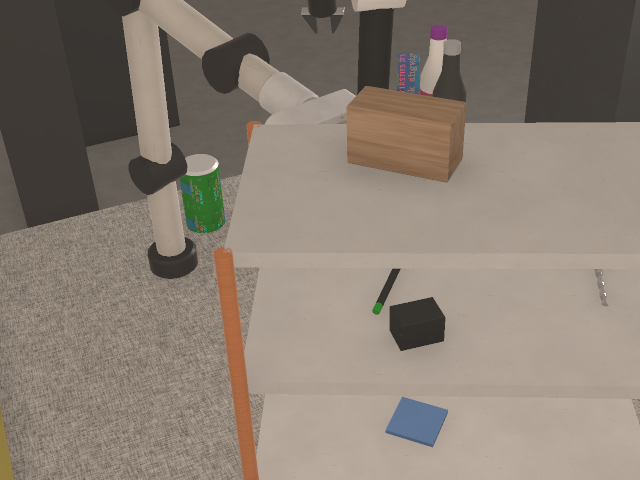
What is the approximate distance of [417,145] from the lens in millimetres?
747

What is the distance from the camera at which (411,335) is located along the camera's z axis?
781 millimetres

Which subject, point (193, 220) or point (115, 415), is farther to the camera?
point (193, 220)

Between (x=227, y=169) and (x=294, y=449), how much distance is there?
2.16 m

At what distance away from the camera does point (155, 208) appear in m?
1.31

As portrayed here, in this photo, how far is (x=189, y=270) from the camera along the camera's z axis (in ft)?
4.51

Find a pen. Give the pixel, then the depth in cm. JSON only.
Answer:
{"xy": [385, 291], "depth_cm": 84.8}

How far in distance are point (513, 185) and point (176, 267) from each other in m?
0.73

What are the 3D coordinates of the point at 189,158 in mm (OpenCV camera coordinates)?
(-214, -134, 1434)

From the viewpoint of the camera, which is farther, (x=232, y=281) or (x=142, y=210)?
(x=142, y=210)

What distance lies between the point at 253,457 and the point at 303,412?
118 millimetres

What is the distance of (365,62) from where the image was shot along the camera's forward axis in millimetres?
1296

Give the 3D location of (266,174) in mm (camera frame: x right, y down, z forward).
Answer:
(-48, -58, 778)

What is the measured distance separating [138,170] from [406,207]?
2.118ft

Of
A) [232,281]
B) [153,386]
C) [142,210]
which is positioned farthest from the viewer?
[142,210]

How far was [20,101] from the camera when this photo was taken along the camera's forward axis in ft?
8.19

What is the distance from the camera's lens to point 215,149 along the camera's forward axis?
3.09 m

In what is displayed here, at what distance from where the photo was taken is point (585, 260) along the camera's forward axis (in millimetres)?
670
